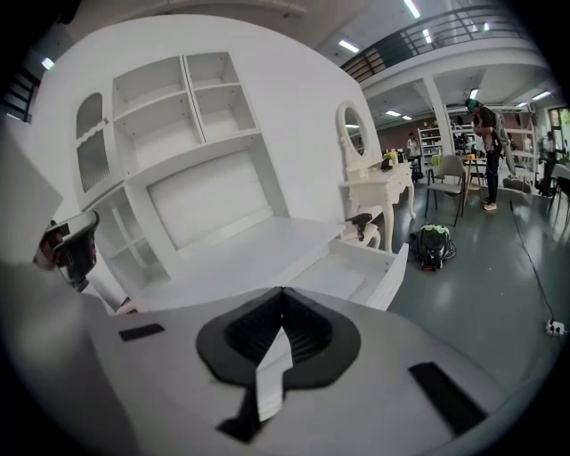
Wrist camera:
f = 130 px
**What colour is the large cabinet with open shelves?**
White

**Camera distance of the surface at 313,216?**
The depth is 1.143 metres.

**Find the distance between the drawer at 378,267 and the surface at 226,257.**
Looks like 0.588 metres.

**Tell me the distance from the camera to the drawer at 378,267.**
That's 0.367 metres.

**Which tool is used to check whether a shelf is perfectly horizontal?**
A spirit level

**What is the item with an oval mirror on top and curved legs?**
A dressing table

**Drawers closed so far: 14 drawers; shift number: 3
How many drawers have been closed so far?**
14 drawers

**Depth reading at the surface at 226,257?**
The surface at 226,257 sits about 0.558 metres away.

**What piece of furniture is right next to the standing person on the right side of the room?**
A chair

